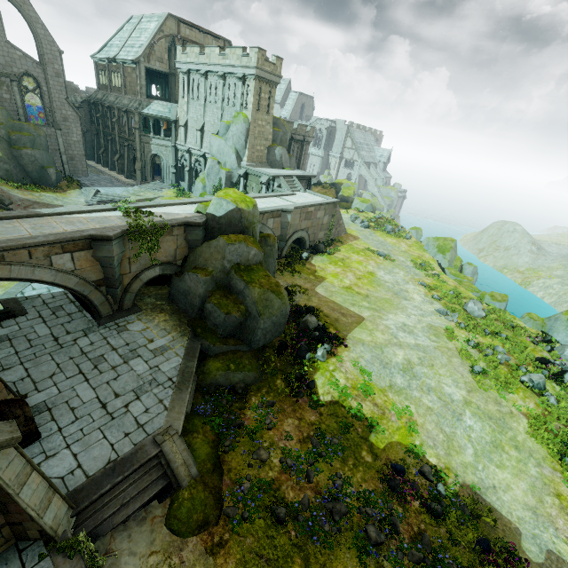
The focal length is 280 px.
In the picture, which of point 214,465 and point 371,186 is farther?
point 371,186

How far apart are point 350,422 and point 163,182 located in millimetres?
41013

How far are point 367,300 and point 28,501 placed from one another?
67.5 ft

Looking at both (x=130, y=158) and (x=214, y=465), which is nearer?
(x=214, y=465)

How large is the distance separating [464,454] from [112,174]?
51476 millimetres

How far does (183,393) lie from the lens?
1245cm

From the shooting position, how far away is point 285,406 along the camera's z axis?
14.1m

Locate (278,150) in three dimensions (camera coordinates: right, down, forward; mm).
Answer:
(-702, -16255, 34562)

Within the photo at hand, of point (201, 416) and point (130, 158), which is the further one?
point (130, 158)

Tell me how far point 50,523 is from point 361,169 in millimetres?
73851

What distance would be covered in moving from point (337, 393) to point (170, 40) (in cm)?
4705

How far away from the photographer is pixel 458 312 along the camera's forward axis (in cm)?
2309

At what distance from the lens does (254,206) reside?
18516mm

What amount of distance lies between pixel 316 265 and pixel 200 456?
1878cm

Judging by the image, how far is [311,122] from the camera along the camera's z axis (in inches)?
2734

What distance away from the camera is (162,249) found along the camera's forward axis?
54.9 feet

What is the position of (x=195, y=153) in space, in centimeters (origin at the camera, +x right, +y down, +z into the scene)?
(-1155, -1701, 3716)

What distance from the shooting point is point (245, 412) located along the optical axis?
13.5 m

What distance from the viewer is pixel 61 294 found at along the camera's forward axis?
55.6ft

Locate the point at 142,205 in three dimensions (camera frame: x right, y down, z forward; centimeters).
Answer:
(-903, -501, 1811)

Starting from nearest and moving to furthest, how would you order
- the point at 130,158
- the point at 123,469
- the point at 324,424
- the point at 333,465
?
1. the point at 123,469
2. the point at 333,465
3. the point at 324,424
4. the point at 130,158

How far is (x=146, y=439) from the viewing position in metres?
10.5

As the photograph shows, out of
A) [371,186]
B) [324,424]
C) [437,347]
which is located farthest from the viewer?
[371,186]
